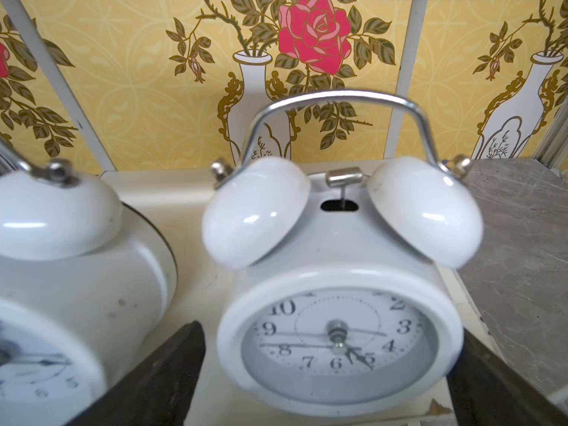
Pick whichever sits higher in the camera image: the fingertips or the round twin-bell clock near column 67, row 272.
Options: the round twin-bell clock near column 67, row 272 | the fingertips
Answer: the round twin-bell clock near column 67, row 272
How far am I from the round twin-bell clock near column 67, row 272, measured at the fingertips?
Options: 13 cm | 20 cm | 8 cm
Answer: 8 cm
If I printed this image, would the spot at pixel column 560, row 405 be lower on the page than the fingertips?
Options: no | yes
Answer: yes
